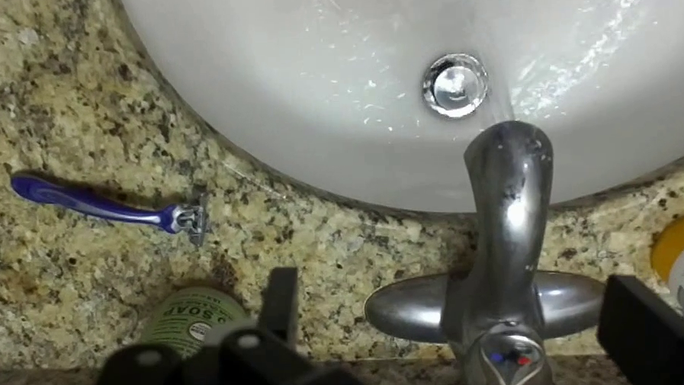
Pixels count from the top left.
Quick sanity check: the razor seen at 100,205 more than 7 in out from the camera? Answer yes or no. Yes
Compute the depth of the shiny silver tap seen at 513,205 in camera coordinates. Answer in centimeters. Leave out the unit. 26.6
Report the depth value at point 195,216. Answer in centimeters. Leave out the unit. 35.0
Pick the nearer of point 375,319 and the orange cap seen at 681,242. orange cap seen at 681,242
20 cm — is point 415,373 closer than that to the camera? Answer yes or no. No
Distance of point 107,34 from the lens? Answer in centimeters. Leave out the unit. 32.2
